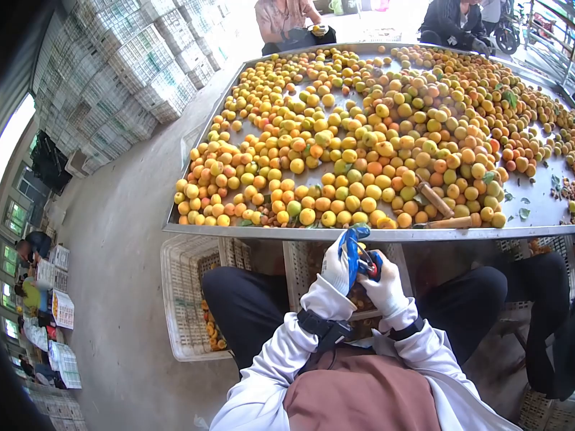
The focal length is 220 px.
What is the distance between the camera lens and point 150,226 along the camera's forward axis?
1.340 meters

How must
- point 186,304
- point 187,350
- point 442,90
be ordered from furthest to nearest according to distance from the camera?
point 186,304, point 187,350, point 442,90

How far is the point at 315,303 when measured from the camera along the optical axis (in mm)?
354

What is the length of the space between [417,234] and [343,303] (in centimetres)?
22.2

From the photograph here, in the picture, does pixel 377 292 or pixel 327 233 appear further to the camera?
pixel 327 233

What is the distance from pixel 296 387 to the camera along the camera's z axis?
27.0 centimetres

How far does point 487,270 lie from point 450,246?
48.7cm

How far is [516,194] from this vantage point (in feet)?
1.234

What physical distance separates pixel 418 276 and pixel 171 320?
1.006m

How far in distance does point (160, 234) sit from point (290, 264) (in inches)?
41.32

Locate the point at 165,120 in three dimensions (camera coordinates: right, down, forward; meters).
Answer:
(-1.308, -0.979, 1.904)

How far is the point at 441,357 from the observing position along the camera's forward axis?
0.267m

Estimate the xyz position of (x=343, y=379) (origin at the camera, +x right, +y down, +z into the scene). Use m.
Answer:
(0.079, 0.257, 0.266)

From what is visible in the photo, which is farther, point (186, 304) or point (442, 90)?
point (186, 304)

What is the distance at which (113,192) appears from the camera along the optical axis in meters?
1.848

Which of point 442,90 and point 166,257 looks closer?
point 442,90

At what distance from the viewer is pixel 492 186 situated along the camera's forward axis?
0.360 metres

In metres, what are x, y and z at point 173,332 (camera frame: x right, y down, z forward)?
(-0.473, 0.463, 0.707)

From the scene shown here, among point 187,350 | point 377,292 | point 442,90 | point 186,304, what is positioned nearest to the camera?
point 377,292

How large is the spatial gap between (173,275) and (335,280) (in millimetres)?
815

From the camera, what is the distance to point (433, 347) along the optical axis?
0.278 meters

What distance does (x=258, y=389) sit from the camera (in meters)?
0.273

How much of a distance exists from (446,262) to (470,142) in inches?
20.66
